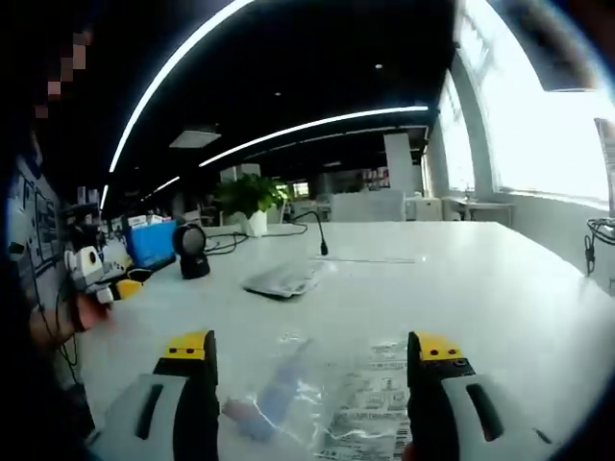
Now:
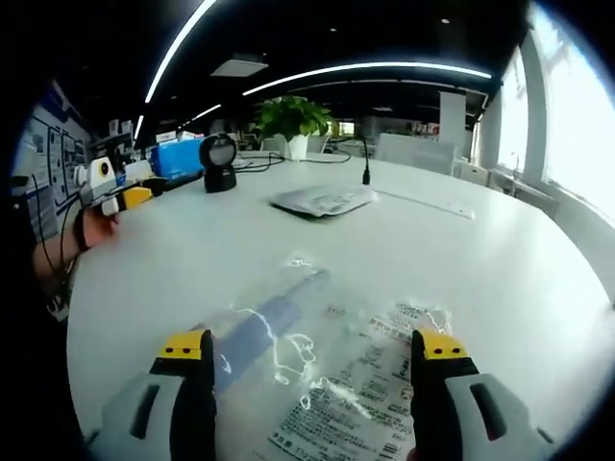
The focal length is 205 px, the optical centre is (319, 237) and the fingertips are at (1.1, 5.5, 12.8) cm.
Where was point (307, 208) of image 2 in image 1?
[277, 290]
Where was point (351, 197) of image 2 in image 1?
[313, 273]
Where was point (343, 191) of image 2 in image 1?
[305, 268]
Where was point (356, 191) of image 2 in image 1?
[316, 266]
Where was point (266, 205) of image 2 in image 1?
[240, 289]
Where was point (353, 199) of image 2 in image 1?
[314, 274]
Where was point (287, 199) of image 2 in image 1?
[258, 283]
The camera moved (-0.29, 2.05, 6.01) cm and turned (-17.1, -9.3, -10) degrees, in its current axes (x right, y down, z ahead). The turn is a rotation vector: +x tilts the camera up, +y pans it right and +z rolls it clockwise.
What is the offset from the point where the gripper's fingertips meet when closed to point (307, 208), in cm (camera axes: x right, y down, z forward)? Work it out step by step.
In image 1: (277, 290)
Lens distortion: too large to triangulate
Depth by eye: about 29.2 cm
Right of the camera = (x - centre x) * depth / focal length = (307 - 319) * 29.2 / 205 = -1.7 cm
Down from the camera = (y - centre y) * depth / focal length = (208 - 237) * 29.2 / 205 = -4.1 cm
From the fingertips = (right, down, depth) - fingertips = (-1.7, -4.1, 29.2) - (1.1, 5.5, 12.8) = (-2.8, -9.6, 16.4) cm
Is that point where the fingertips would close? no
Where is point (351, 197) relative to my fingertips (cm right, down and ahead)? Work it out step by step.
In image 1: (313, 273)
Lens distortion: too large to triangulate
Depth by eye: about 32.5 cm
Right of the camera: about 5.1 cm
Down from the camera: about -6.5 cm
From the fingertips = (right, down, depth) - fingertips = (5.1, -6.5, 32.5) - (1.1, 5.5, 12.8) = (4.0, -12.0, 19.7) cm
Is that point where the fingertips would close? no
